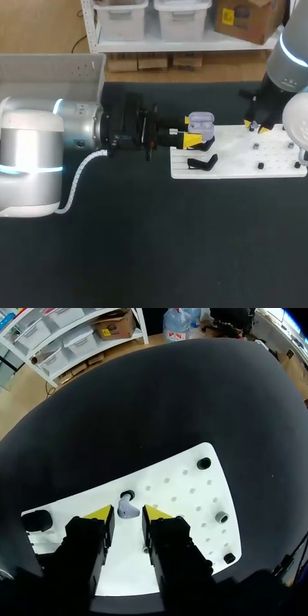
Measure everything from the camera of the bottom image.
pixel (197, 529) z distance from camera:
0.12 m
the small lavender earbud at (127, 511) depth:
0.09 m
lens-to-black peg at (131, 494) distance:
0.13 m
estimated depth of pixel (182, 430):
0.14 m
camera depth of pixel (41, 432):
0.16 m
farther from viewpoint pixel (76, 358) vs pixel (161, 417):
pixel (76, 358)
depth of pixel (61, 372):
0.91 m
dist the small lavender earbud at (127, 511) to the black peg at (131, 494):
0.04 m
